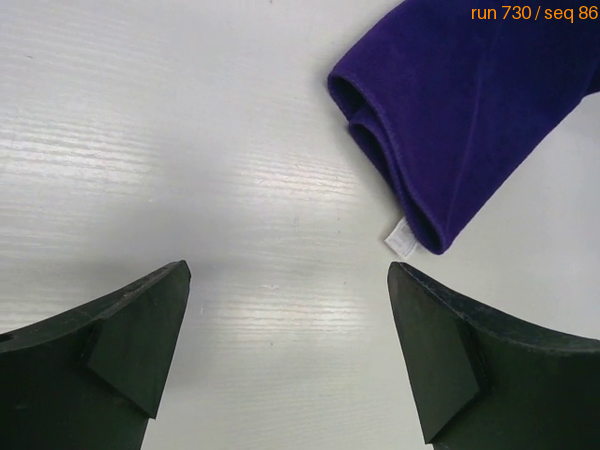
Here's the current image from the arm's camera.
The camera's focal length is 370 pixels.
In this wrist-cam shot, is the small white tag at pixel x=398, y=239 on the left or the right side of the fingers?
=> right
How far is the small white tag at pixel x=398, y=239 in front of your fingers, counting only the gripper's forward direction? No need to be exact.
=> 3 inches
